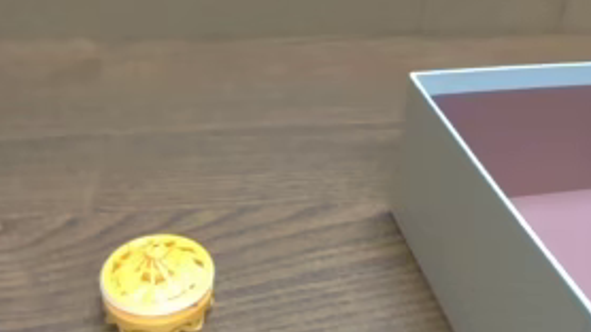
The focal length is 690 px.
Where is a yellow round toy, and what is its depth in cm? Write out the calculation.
Location: (158, 286)
Opposite edges: (100, 290), (213, 290)
Span in the image = 213 - 100 = 113 px
True span: about 5.0 cm
Distance from the camera = focal length * true span / span in the image = 690 * 5.0 / 113 = 30.5 cm
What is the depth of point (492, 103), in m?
0.38
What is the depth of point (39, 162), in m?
0.43
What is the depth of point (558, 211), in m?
0.42
